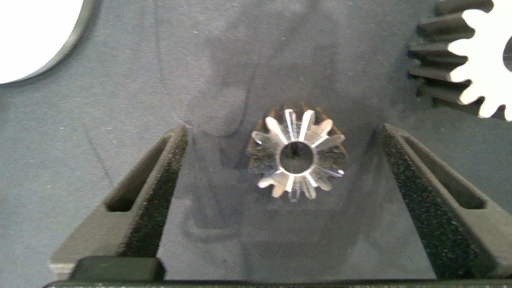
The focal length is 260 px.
<question>Report the point-to-point distance between the smaller gear at pixel column 308, row 155 and the larger gear at pixel column 478, row 52. Use centimeters. A rough figure will do.</question>
<answer>That's roughly 7 cm.</answer>
<question>For my lab report, what is the width of the smaller gear at pixel column 308, row 155, in centimeters? A rough figure will do.</question>
<answer>Close to 4 cm.</answer>
<question>Tell me the distance from the viewpoint to the smaller gear at pixel column 308, row 155. Use centimeters. A rough figure will do.</question>
<answer>That's 11 cm.</answer>
